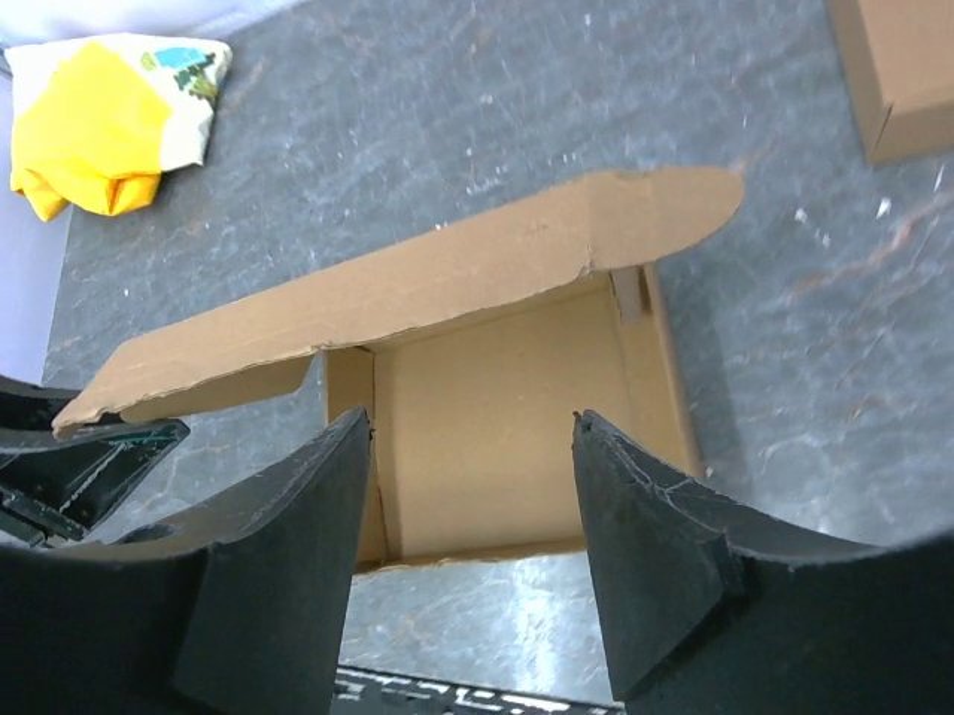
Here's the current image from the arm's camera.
forward gap from fingertips along the approach axis to the cardboard @ x=504, y=321 = 24.2 centimetres
required lateral move for the cardboard @ x=504, y=321 = right
